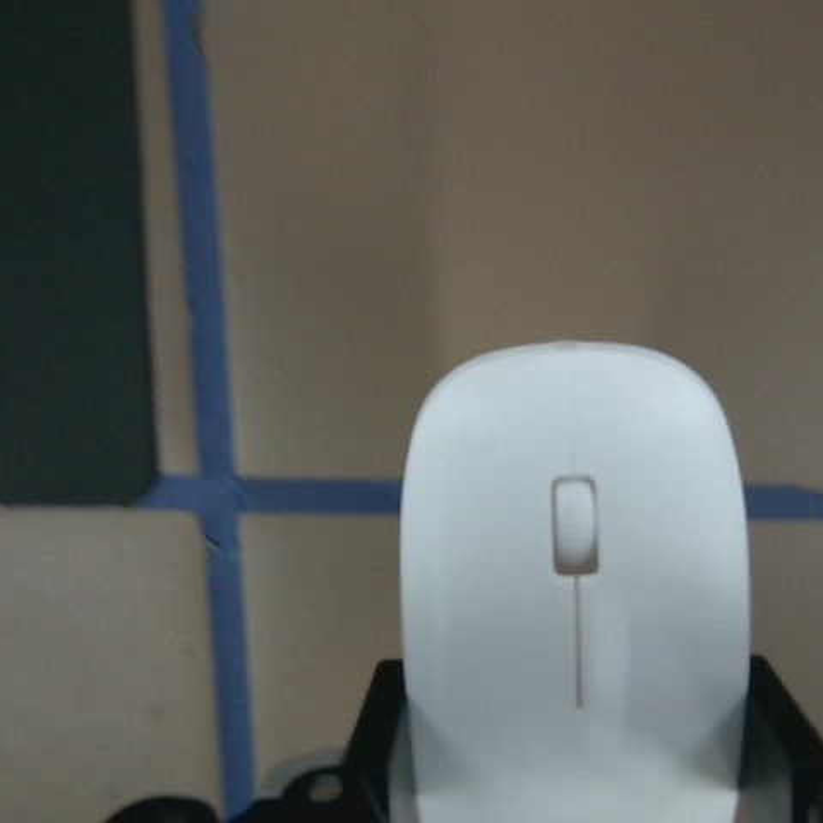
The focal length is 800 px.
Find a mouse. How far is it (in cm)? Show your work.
Position in the image: (573, 522)
Edges: (402, 582), (748, 582)
Apparent size = 748 - 402 = 346 px
Physical size ≈ 5.9 cm
Distance from the camera = focal length × physical size / apparent size = 800 × 5.9 / 346 = 13.6 cm
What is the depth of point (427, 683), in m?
0.137
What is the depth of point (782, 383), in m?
0.207
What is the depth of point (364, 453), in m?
0.210
